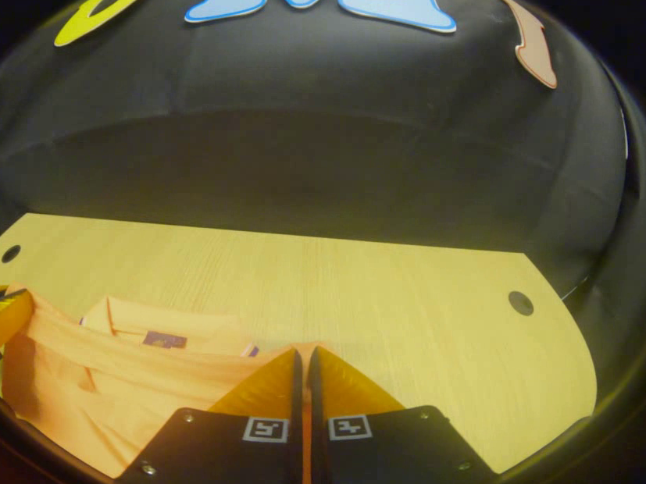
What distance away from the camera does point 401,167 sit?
29.7 centimetres

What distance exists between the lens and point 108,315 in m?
0.162

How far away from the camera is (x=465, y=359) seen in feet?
0.656

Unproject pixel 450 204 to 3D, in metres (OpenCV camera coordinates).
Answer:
(0.191, -0.062, 0.334)

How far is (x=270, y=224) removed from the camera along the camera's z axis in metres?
0.337

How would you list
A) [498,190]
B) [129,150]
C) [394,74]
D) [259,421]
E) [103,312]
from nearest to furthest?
1. [259,421]
2. [103,312]
3. [394,74]
4. [129,150]
5. [498,190]

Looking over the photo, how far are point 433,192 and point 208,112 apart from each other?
0.317 metres

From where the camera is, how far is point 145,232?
293 mm

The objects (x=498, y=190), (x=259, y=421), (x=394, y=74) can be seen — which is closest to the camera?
(x=259, y=421)

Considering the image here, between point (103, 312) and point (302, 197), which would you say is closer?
point (103, 312)

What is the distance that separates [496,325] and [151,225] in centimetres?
50.2

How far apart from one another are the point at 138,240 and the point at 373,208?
0.332 meters

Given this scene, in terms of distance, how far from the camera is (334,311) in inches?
9.46

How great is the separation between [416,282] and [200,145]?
1.086 ft

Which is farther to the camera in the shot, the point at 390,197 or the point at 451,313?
the point at 390,197

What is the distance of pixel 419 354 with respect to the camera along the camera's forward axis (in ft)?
0.675

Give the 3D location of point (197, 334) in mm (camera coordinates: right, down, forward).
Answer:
(-107, 92, 182)

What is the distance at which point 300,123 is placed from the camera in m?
0.257

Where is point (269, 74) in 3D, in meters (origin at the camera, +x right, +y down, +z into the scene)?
(-0.056, -0.215, 0.216)

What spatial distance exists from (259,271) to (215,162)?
0.535 ft

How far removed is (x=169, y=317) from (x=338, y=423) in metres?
0.193

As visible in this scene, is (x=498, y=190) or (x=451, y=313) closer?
(x=451, y=313)

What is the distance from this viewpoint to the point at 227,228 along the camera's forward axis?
0.336 meters
